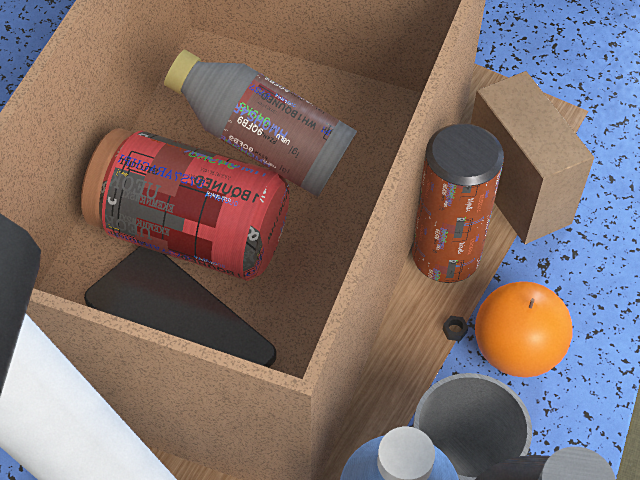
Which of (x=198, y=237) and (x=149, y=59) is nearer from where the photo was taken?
(x=198, y=237)

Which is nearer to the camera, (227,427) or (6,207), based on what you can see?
(227,427)

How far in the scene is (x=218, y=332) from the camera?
841 mm

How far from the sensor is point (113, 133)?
2.804 feet

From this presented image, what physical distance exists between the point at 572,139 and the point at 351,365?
0.240 meters

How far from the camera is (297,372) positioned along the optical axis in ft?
2.732

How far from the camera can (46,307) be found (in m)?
0.671

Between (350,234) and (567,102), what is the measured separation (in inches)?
9.11

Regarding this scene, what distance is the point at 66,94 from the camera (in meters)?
0.816

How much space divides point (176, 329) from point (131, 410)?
0.098 m

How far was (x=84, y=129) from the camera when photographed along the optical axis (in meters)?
0.864

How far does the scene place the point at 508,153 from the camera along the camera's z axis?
0.861m

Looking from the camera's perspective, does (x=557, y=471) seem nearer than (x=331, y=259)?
Yes

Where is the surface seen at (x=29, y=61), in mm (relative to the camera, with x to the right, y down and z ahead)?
(-252, -155, 1000)

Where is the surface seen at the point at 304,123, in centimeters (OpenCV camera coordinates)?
(-1.1, -8.2, 81.0)

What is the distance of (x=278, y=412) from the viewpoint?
674 mm

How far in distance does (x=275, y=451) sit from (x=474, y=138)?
250 mm
